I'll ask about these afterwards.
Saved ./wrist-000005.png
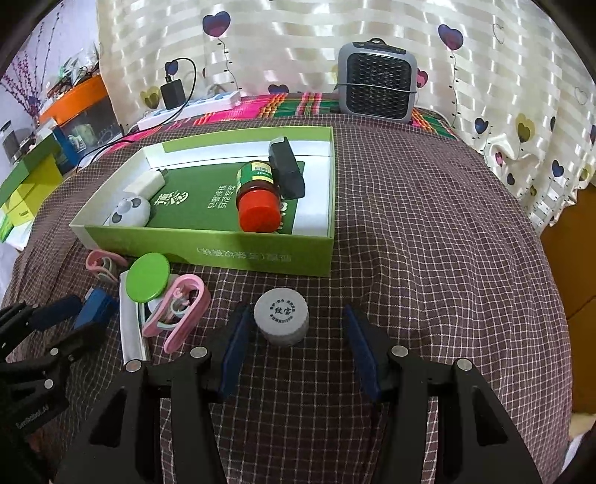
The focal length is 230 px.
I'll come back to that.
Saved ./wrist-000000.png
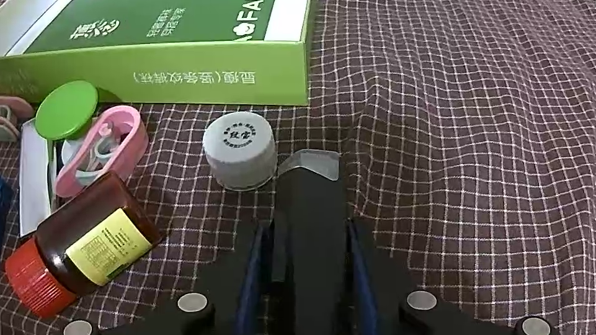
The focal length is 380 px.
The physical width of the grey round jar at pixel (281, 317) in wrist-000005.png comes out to 1.0 in.
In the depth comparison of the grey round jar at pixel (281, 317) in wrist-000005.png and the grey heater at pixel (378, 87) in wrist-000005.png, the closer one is the grey round jar.
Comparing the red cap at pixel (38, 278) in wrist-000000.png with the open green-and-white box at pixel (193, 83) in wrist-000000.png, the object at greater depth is the open green-and-white box.
